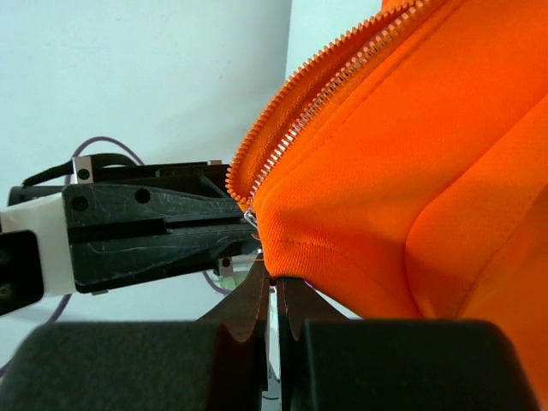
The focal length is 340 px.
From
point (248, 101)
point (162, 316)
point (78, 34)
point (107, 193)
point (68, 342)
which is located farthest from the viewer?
point (162, 316)

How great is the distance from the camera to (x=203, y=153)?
837 mm

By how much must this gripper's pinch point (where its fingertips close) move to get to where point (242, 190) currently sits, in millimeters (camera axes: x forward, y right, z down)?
(-10, -13, -29)

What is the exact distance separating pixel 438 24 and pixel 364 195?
2.40 inches

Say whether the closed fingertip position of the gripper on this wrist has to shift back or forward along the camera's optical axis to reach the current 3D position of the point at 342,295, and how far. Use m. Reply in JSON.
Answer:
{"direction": "back", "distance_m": 0.038}

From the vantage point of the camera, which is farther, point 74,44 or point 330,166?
point 74,44

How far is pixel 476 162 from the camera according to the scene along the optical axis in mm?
114

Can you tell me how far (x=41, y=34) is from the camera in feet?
2.017

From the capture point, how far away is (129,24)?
2.172 ft

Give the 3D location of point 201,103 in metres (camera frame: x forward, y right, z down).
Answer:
(0.781, -0.183, -0.247)

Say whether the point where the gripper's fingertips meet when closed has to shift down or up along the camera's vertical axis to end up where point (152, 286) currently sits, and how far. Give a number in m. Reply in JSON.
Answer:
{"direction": "down", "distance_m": 0.201}

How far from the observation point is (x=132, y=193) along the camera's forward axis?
0.577ft

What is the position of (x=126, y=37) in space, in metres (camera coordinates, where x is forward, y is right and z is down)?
(0.669, -0.309, -0.346)

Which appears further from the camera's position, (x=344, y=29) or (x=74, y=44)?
(x=74, y=44)

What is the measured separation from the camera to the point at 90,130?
2.333 ft

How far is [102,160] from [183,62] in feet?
1.972

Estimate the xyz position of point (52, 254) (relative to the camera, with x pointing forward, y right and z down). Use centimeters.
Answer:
(18.7, -12.8, 2.5)

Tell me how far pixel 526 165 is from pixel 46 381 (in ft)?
0.431

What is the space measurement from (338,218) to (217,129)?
2.470ft

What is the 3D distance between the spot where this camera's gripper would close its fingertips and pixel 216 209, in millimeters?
43

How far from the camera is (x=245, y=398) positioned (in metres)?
0.055

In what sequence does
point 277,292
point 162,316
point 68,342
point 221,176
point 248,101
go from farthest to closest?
point 162,316
point 248,101
point 221,176
point 277,292
point 68,342

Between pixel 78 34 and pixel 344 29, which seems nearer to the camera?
pixel 344 29

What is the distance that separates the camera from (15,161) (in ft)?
2.227

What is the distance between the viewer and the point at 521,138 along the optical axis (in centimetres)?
10.9

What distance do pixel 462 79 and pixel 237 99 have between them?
742mm

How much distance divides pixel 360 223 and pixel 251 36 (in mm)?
741
